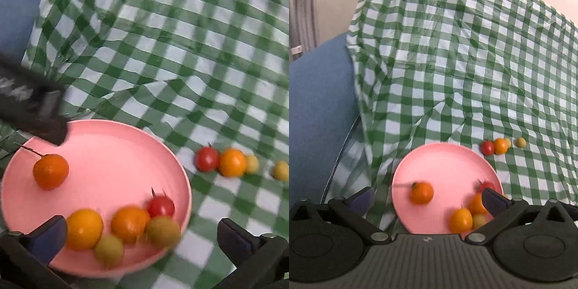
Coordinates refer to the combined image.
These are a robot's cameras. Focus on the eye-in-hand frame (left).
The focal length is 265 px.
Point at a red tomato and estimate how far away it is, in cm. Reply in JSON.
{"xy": [207, 158], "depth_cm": 33.4}
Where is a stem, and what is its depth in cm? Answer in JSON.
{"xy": [30, 149], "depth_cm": 28.0}
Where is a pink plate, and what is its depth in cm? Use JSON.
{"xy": [110, 147], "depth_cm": 32.5}
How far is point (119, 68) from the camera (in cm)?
45.0
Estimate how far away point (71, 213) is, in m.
0.234
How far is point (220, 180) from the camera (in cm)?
33.3
